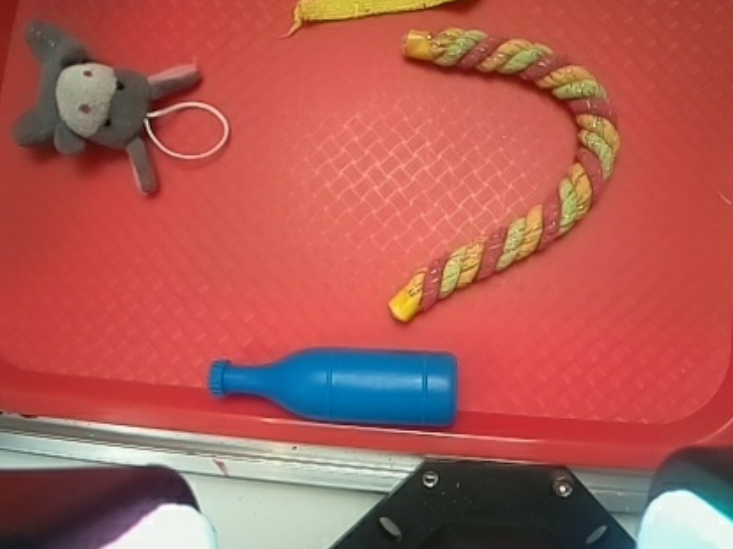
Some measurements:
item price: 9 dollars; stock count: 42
Q1. Say the depth of the blue plastic bottle at pixel (341, 385).
A1. 25.3 cm

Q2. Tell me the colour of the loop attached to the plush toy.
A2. The loop attached to the plush toy is white.

Q3. Depth of point (562, 403) from the viewer?
A3. 26.5 cm

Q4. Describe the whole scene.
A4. A red tray with a woven-looking texture holds a few toy-like items, seen from above. A grey plush animal lies at the upper left, a curved multicoloured rope is on the right, and a blue bottle lies on its side near the bottom edge, with part of a yellow strip at the top. Parts of the gripper show along the bottom of the photo.

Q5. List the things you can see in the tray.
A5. The tray holds a grey plush animal, a twisted multicoloured rope, a blue bottle and a yellow strip that is partly out of view.

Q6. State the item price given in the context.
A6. The item price is 9 dollars.

